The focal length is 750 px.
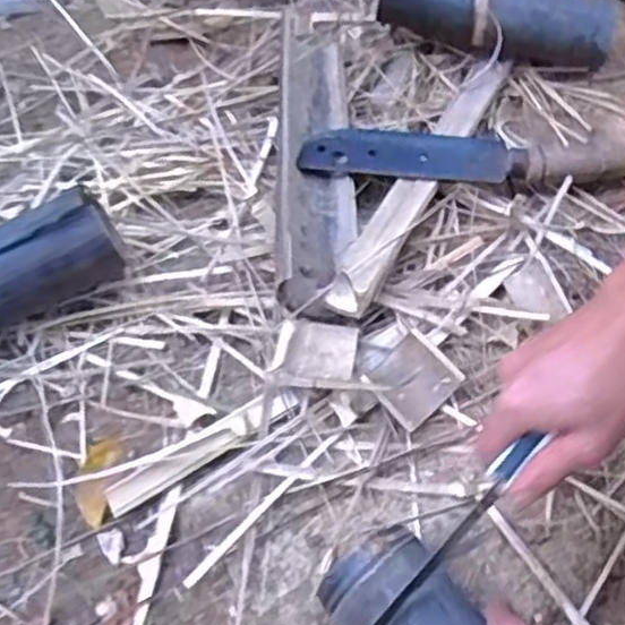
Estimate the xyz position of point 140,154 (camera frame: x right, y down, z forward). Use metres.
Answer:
(-0.185, -0.174, 0.840)

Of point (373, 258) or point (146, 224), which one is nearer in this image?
point (373, 258)

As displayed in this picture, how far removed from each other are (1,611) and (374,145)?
1.664 feet

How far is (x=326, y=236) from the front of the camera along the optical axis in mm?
730

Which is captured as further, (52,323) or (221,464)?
(52,323)

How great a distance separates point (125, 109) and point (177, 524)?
495 millimetres

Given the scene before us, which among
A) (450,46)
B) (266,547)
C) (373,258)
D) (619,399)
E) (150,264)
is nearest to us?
(619,399)

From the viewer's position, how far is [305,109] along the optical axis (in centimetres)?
82.1

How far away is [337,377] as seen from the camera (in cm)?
65.1

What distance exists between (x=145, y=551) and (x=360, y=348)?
23.0 cm

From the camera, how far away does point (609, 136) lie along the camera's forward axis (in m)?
0.747

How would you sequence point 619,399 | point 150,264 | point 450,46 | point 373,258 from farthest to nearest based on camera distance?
point 450,46, point 150,264, point 373,258, point 619,399

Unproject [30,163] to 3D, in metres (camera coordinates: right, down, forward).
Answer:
(-0.307, -0.167, 0.868)

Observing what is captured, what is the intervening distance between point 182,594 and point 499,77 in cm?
60.6

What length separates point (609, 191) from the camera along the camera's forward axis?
74.1 cm

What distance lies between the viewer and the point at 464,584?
0.580m

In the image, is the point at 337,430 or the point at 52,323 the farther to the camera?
the point at 52,323

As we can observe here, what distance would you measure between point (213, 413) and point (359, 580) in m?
0.212

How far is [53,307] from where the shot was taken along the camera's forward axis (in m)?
0.758

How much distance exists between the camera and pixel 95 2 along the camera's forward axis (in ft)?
3.488

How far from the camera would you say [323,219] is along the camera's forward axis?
74.0 centimetres

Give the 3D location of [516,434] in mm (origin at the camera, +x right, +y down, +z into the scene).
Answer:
(124, 73, 454)

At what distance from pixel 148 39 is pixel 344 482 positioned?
2.166 feet
